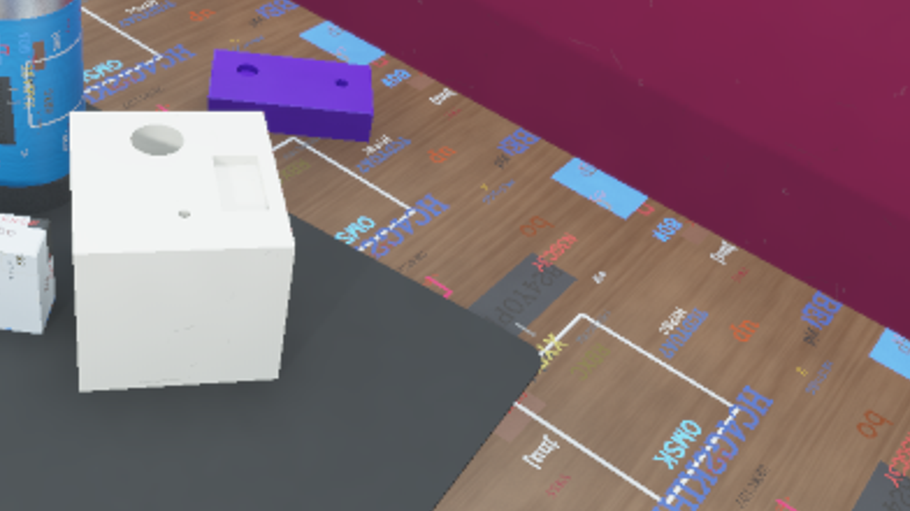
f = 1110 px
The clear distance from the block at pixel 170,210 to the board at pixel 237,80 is 82 millimetres.
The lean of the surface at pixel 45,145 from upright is 0°.
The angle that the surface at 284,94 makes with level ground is 2°.
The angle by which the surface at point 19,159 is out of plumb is 0°.
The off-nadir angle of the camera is 50°.
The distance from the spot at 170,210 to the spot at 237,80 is 171 millimetres.
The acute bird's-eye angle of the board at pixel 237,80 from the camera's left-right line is 5°.
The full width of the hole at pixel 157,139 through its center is 19 millimetres.
